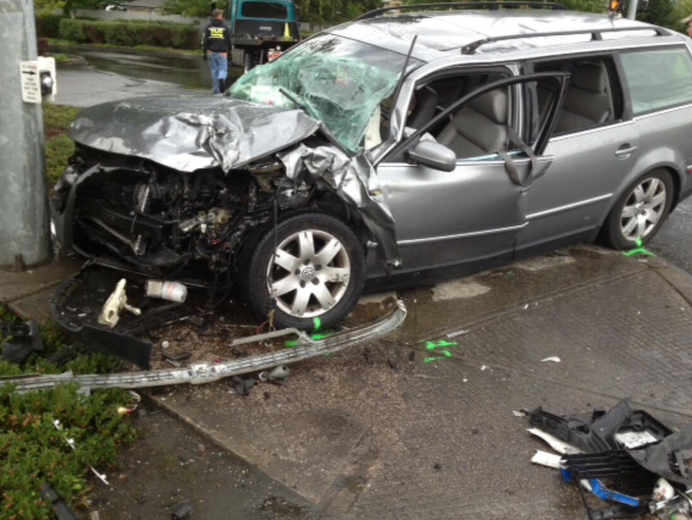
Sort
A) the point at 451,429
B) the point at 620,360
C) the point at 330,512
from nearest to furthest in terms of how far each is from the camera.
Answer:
the point at 330,512
the point at 451,429
the point at 620,360

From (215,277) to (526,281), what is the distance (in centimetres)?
243

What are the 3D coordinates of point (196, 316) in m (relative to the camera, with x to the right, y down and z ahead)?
(-0.90, 0.34, 4.68)

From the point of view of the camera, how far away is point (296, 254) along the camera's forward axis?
14.8ft

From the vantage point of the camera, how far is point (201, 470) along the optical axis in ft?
11.4

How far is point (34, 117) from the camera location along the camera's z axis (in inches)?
193

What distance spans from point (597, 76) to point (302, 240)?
2.87 meters

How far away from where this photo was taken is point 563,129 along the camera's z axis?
19.3ft

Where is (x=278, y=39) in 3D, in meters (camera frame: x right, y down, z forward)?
(-1.76, -5.77, 20.40)

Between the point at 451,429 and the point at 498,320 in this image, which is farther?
the point at 498,320

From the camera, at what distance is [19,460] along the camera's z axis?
10.6 feet

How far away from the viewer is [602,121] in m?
5.74

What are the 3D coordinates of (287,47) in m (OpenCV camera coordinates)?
(-1.56, -5.69, 20.82)

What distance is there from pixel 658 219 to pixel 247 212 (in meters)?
3.73

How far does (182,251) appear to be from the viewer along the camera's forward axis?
426 centimetres

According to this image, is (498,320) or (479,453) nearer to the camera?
(479,453)

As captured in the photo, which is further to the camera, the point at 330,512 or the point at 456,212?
the point at 456,212

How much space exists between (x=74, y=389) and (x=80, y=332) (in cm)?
38

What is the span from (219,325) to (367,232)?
104 centimetres

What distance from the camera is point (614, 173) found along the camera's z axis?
571 cm

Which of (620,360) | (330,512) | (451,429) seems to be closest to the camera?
(330,512)

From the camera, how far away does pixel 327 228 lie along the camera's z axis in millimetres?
4473

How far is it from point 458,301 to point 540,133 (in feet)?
4.17
